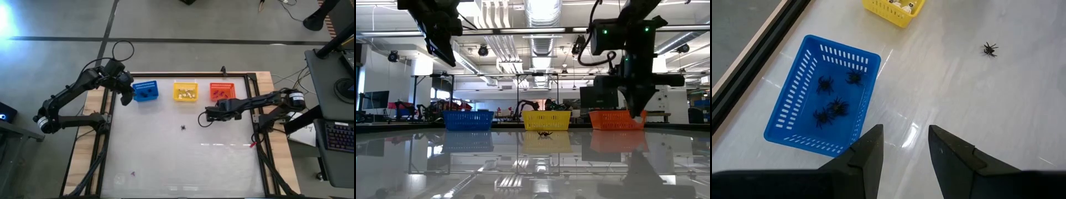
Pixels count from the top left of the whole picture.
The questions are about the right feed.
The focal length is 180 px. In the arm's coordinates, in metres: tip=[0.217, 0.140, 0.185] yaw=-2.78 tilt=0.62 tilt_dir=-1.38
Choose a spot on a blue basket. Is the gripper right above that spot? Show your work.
Blue basket: pixel (822, 94)
Spot straight below the gripper: (883, 142)
Gap right in the picture ≈ -0.101 m
Gap up in the picture ≈ 0.076 m
Picture right, in the arm's axes = (cos(yaw), sin(yaw)) = (cos(-2.78), sin(-2.78)) = (-0.935, -0.354)
Picture up, in the arm's axes = (-sin(yaw), cos(yaw)) = (0.354, -0.935)
Move = gap right × picture right + gap up × picture up = -0.101 × (-0.935, -0.354) + 0.076 × (0.354, -0.935) = (0.121, -0.035) m
New position = tip + move = (0.217, 0.140) + (0.121, -0.035) = (0.338, 0.105) m
Distance to move = √(0.121² + (-0.035)²) = 0.126 m
Lined up (within 0.02 m)? 0.126 ≥ 0.02, so no
